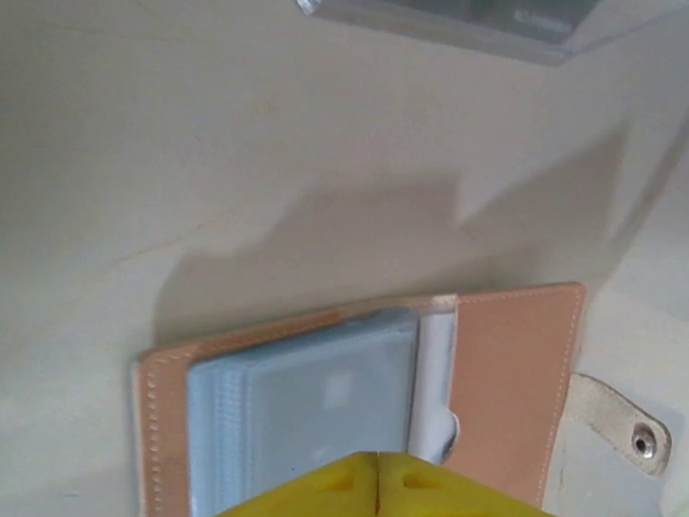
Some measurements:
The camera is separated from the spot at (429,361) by 19 cm.
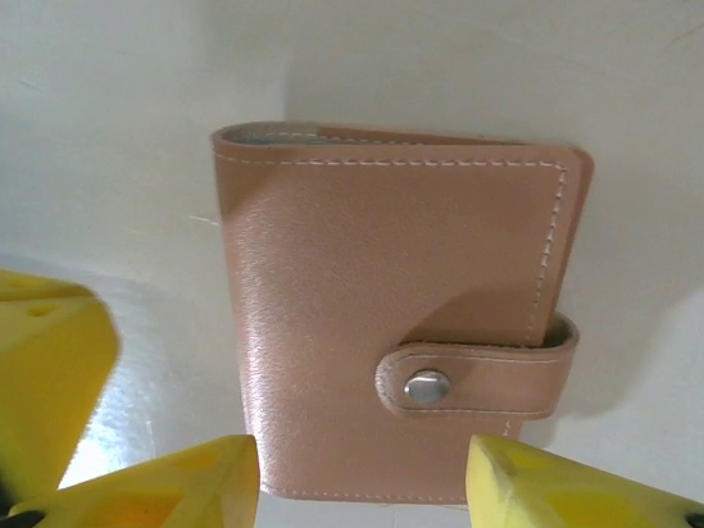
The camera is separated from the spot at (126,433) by 18 cm.
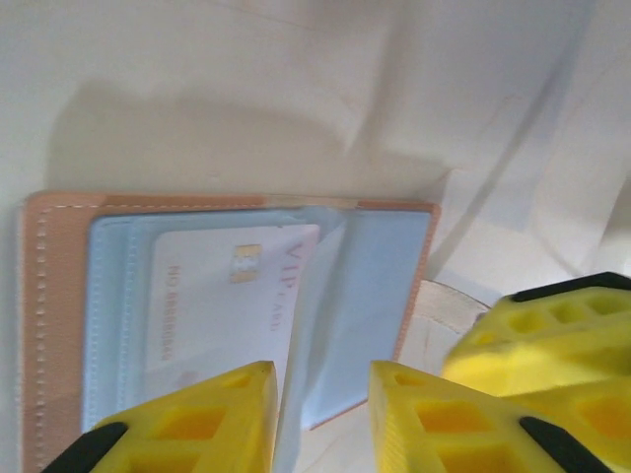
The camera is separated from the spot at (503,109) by 20 cm.
